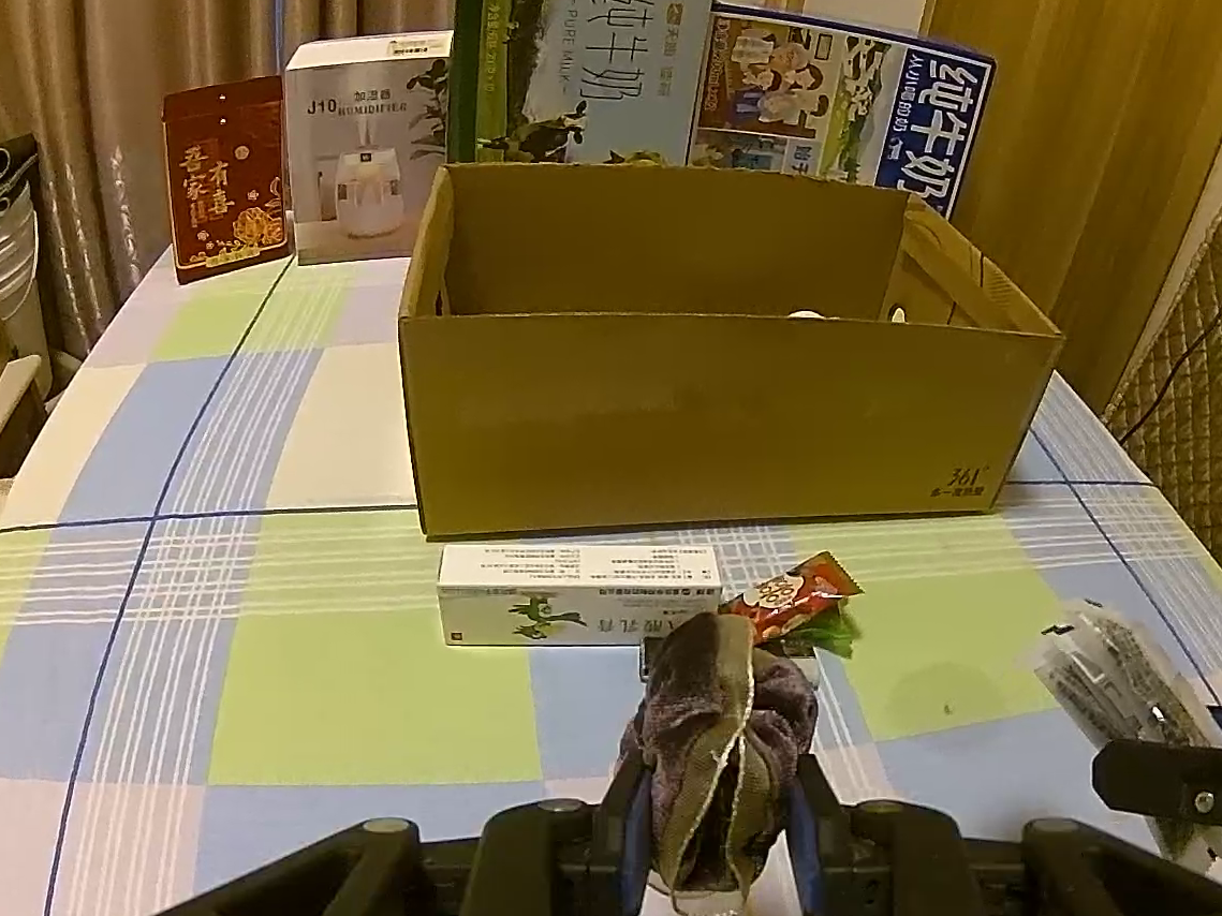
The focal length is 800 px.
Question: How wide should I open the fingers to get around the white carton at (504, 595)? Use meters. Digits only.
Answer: 0.046

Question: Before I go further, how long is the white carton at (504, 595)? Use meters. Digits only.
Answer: 0.126

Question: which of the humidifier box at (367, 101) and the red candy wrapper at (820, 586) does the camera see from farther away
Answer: humidifier box

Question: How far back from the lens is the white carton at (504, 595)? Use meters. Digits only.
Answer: 0.341

